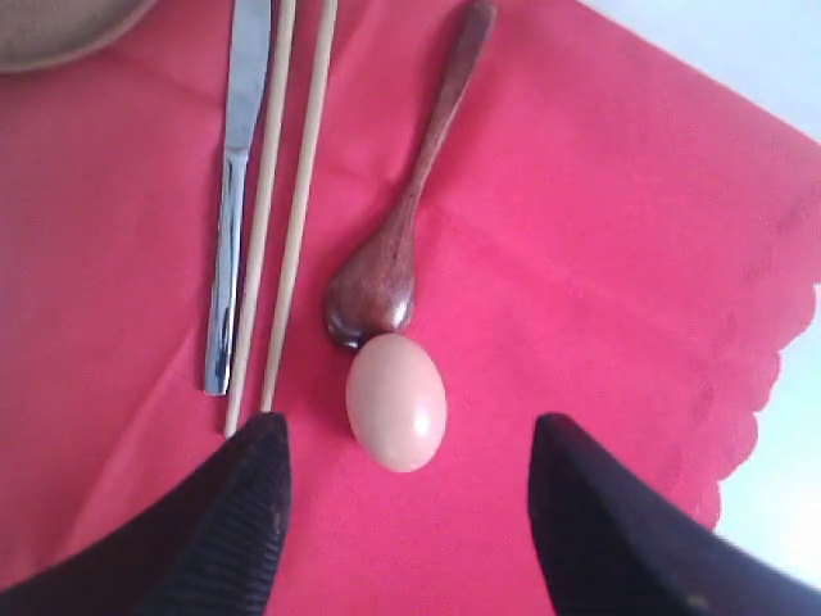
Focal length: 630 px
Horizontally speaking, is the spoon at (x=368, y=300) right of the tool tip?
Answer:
No
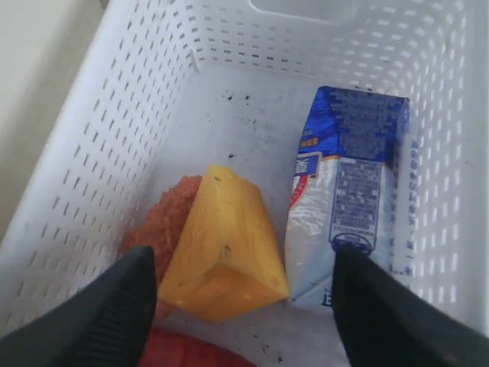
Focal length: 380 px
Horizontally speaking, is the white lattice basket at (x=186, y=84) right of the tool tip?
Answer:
No
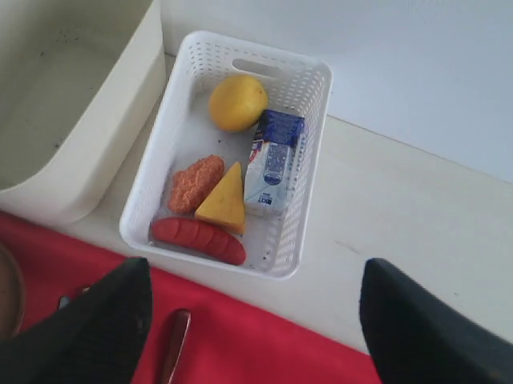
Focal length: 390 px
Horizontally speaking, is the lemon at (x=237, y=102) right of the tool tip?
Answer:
No
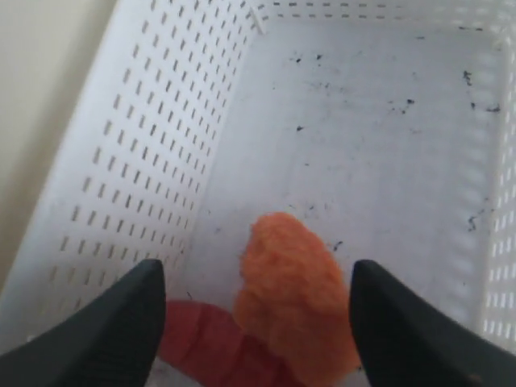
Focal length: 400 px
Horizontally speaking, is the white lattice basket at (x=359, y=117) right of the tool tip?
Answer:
Yes
